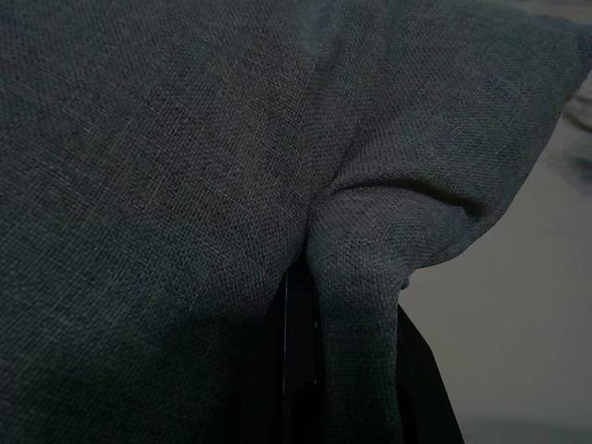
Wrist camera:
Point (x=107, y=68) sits 8.0 cm from the camera.
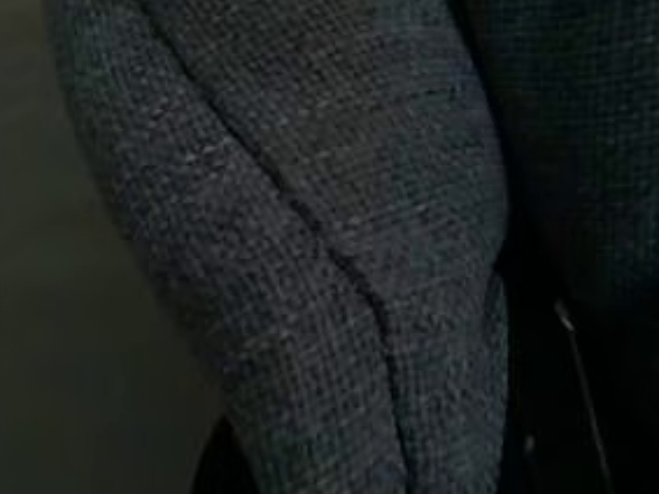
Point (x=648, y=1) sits 7.1 cm from the camera.
